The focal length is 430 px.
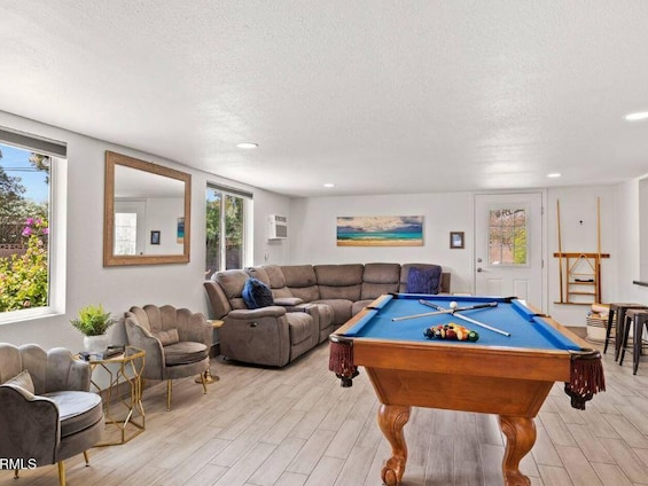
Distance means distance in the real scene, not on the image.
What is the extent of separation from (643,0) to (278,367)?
4090mm

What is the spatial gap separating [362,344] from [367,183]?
13.4 ft

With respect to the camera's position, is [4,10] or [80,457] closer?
[4,10]

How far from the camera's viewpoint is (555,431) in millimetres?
2987

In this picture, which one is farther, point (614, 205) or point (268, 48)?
point (614, 205)

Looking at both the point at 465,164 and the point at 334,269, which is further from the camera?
the point at 334,269

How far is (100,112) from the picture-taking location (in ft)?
9.14

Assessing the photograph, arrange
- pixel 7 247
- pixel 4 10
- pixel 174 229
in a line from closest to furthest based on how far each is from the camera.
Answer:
pixel 4 10, pixel 7 247, pixel 174 229

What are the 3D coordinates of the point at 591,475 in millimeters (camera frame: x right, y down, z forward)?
(1492, 1298, 2405)

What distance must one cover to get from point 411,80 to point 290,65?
645 mm

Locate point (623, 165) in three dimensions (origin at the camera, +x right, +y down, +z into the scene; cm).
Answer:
(323, -83, 465)

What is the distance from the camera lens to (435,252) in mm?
7039

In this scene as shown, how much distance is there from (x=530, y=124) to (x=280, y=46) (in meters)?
2.05

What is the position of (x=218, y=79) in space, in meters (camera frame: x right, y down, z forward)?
(-0.55, -0.85, 2.22)

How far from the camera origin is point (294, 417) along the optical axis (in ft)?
10.6

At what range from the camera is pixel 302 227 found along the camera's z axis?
7738 millimetres

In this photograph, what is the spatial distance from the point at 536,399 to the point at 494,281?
4884 millimetres

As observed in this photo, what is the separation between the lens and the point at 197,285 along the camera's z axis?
192 inches

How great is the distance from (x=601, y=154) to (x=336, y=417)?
345 centimetres

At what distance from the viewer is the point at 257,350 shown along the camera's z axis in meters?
4.54

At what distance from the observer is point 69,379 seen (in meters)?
2.56

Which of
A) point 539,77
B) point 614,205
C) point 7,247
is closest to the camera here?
point 539,77

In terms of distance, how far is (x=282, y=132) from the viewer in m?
3.28
